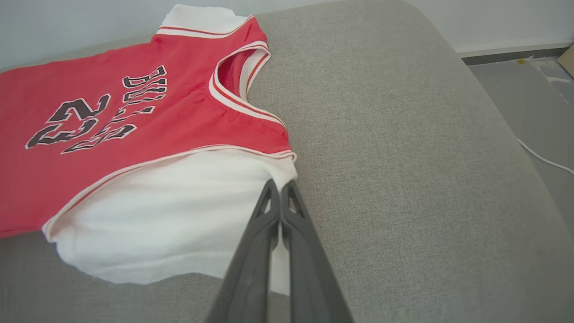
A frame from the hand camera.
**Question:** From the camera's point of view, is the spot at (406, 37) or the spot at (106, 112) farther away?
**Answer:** the spot at (406, 37)

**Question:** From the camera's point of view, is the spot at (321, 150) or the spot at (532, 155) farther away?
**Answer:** the spot at (532, 155)

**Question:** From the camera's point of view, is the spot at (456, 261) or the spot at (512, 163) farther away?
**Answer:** the spot at (512, 163)

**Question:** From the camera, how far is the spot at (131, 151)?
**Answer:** 22.1 cm

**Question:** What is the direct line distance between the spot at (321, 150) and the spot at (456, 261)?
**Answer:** 16.1 cm

